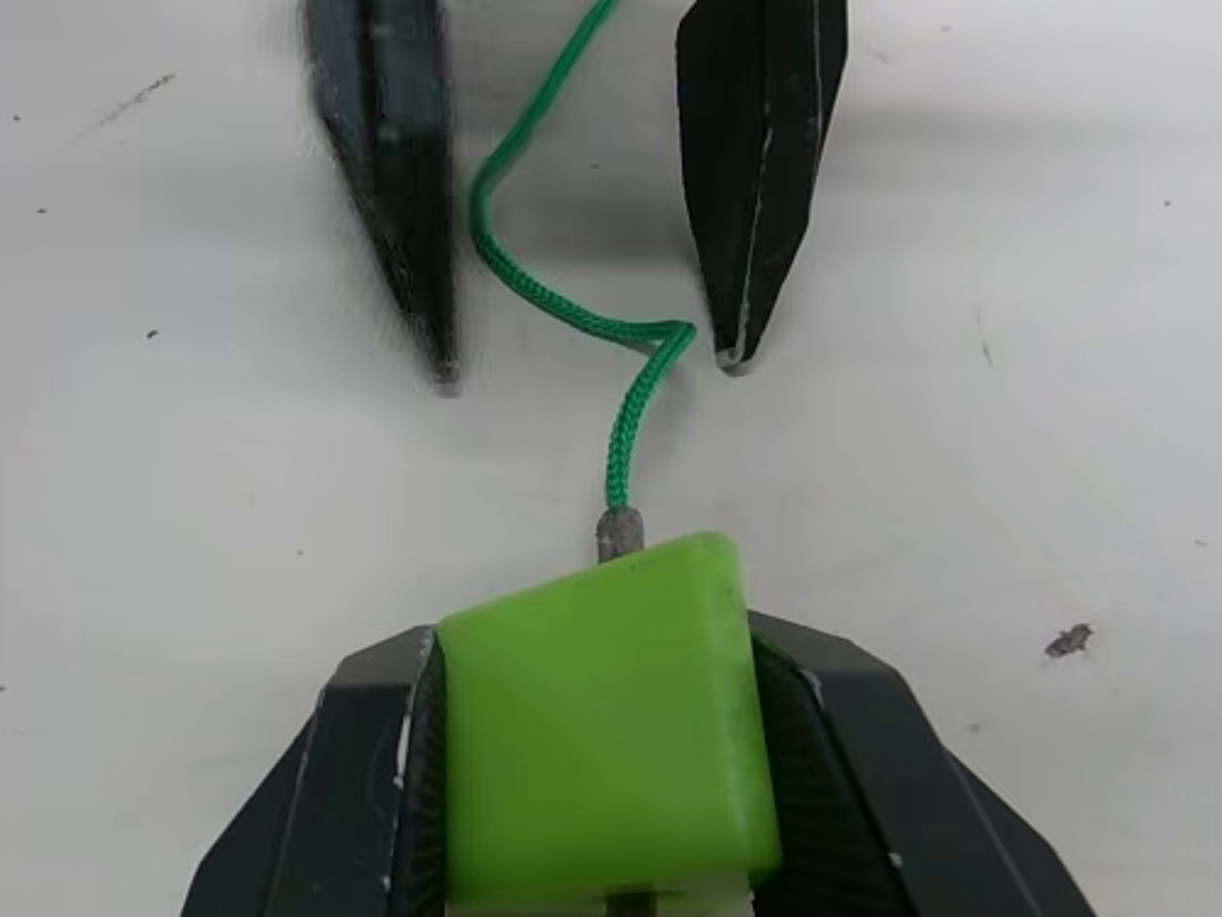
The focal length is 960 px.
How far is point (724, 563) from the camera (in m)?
0.085
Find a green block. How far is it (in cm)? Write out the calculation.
Pixel: (607, 759)
Edge pixels: (591, 569), (616, 889)
Span in pixels = √((616 - 591)² + (889 - 569)²) = 321 px
Real span ≈ 2.8 cm
Depth = focal length · real span / span in pixels = 960 · 2.8 / 321 = 8.4 cm
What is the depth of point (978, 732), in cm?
10.5
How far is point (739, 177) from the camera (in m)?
0.118
